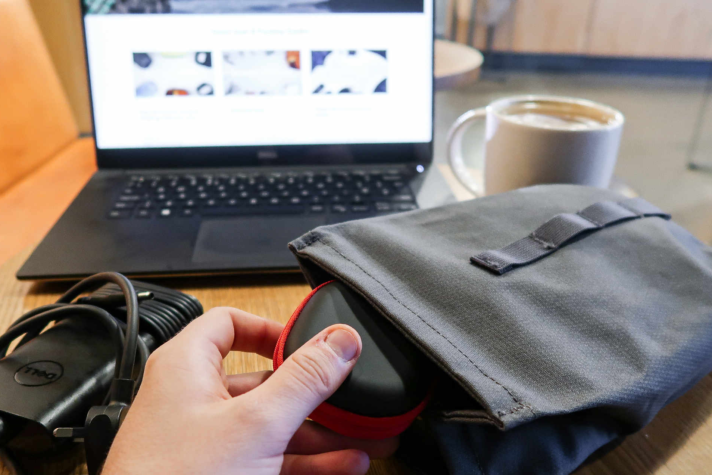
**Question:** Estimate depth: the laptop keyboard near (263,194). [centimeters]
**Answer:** about 54.3 centimeters

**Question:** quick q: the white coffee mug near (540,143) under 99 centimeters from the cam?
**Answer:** yes

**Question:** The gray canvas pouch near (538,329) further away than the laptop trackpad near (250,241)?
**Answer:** no

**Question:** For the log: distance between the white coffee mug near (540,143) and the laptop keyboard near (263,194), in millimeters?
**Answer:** about 232 millimeters

